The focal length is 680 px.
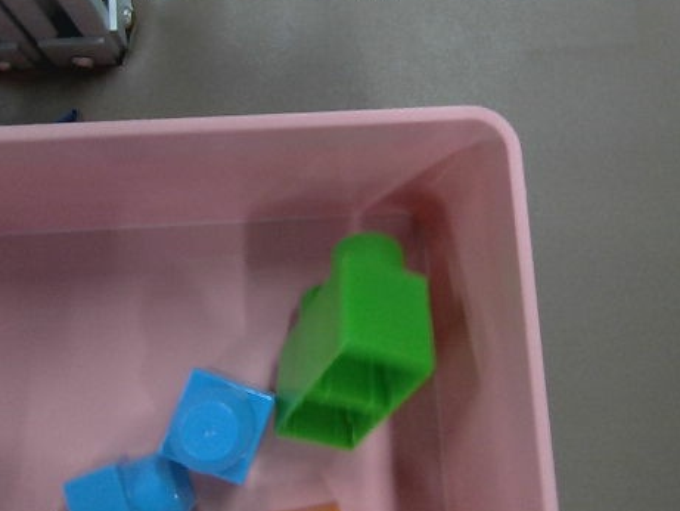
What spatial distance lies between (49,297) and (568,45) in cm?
25.6

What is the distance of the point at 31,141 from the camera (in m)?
0.192

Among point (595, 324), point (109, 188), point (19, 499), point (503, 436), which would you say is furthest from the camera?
point (595, 324)

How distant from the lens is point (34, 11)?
253 millimetres

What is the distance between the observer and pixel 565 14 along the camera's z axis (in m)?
0.316

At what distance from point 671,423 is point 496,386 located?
0.125m

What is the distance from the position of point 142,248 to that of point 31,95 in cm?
8.3

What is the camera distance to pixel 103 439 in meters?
0.277

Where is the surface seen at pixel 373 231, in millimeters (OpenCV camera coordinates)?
(15, -10, 291)

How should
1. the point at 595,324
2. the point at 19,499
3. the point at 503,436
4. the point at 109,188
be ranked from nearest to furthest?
the point at 503,436 → the point at 109,188 → the point at 19,499 → the point at 595,324

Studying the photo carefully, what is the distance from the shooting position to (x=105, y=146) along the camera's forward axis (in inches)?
7.82

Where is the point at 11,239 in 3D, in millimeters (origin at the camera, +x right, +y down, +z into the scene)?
(-136, -7, 286)

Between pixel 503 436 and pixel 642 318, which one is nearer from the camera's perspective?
pixel 503 436

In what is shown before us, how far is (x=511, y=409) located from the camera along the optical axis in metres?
0.201

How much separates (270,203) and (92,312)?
0.287 ft

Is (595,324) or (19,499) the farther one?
(595,324)

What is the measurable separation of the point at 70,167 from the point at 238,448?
0.340ft

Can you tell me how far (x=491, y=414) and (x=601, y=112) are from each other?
16.5 centimetres

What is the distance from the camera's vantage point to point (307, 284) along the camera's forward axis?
0.290 meters

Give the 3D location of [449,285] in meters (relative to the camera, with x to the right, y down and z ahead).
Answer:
(0.042, 0.012, 0.261)

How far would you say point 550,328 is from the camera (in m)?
0.294

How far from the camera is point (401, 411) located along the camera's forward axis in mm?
284

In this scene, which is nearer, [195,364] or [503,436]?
[503,436]
